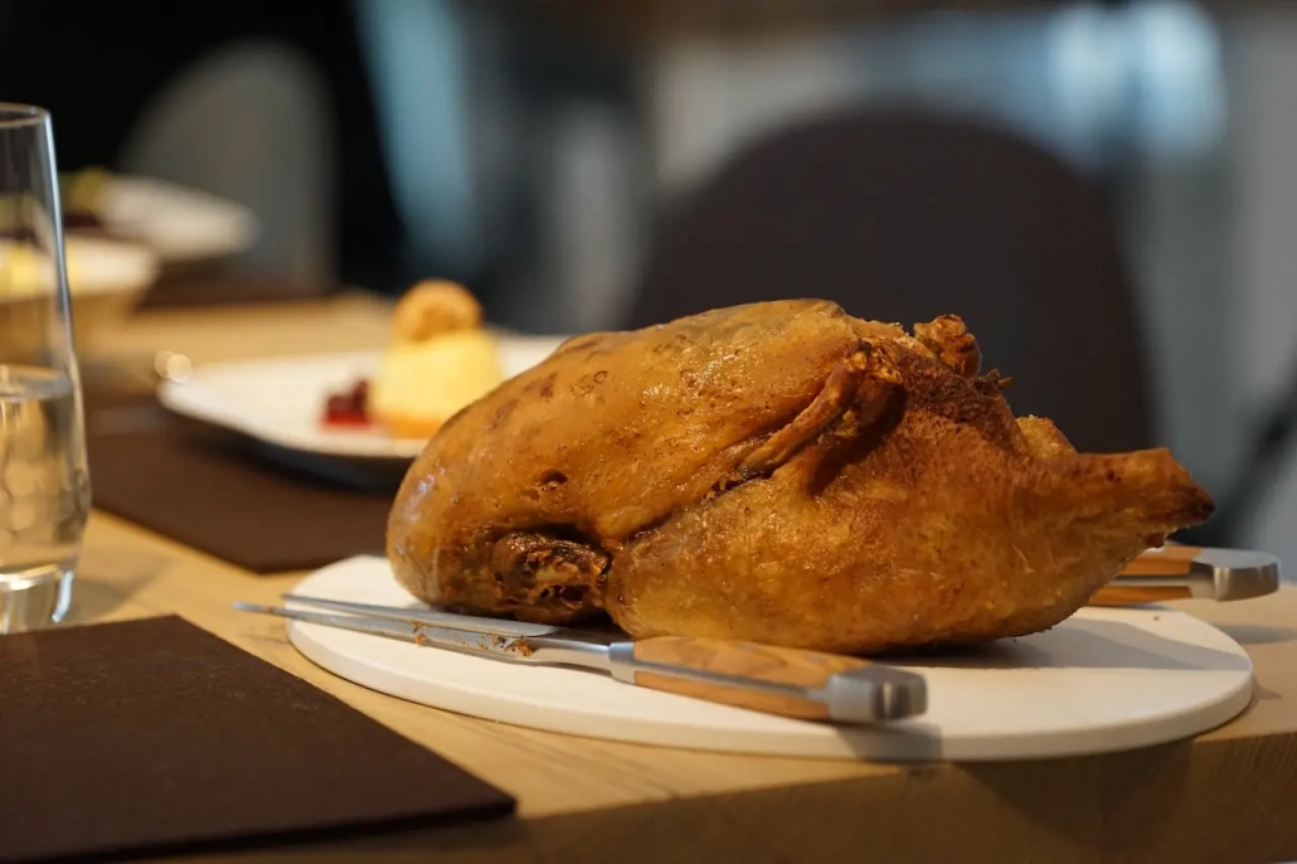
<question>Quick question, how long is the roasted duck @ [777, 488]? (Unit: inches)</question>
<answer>Roughly 11.3 in</answer>
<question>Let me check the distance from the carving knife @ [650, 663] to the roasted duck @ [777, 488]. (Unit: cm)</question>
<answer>Roughly 7.7 cm</answer>
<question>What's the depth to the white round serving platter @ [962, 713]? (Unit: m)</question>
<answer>Roughly 0.971 m</answer>
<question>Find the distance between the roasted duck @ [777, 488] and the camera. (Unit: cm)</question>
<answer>Roughly 101.8 cm</answer>
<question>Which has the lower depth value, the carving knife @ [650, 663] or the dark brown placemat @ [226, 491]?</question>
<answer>The carving knife</answer>
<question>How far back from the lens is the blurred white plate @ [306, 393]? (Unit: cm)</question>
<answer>Roughly 163.0 cm</answer>
